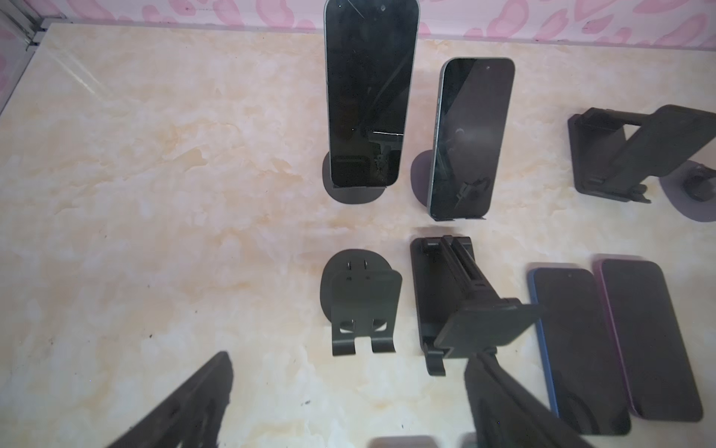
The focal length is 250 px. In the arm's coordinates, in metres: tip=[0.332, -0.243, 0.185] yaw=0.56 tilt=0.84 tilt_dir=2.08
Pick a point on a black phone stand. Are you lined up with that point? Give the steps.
Black phone stand: pixel (359, 280)
Spot straight below the gripper: (337, 345)
Gap right in the picture ≈ 0.015 m
Gap up in the picture ≈ 0.045 m
Picture right, in the arm's axes = (cos(yaw), sin(yaw)) = (cos(0.56), sin(0.56)) = (0.847, 0.531)
Picture up, in the arm's axes = (-sin(yaw), cos(yaw)) = (-0.531, 0.847)
Move = gap right * picture right + gap up * picture up = 0.015 * (0.847, 0.531) + 0.045 * (-0.531, 0.847) = (-0.011, 0.046) m
Goal = tip + move = (0.332, -0.243) + (-0.011, 0.046) = (0.321, -0.197) m
Distance to move = sqrt((-0.011)^2 + 0.046^2) = 0.047 m
Lined up (within 0.02 m)? 0.047 >= 0.02, so no
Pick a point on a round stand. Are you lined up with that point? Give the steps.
Round stand: pixel (354, 195)
Spot straight below the gripper: (337, 345)
Gap right in the picture ≈ 0.021 m
Gap up in the picture ≈ 0.157 m
Picture right, in the arm's axes = (cos(yaw), sin(yaw)) = (cos(0.56), sin(0.56)) = (0.847, 0.531)
Picture up, in the arm's axes = (-sin(yaw), cos(yaw)) = (-0.531, 0.847)
Move = gap right * picture right + gap up * picture up = 0.021 * (0.847, 0.531) + 0.157 * (-0.531, 0.847) = (-0.066, 0.144) m
Goal = tip + move = (0.332, -0.243) + (-0.066, 0.144) = (0.266, -0.099) m
Distance to move = sqrt((-0.066)^2 + 0.144^2) = 0.158 m
Lined up (within 0.02 m)? 0.158 >= 0.02, so no
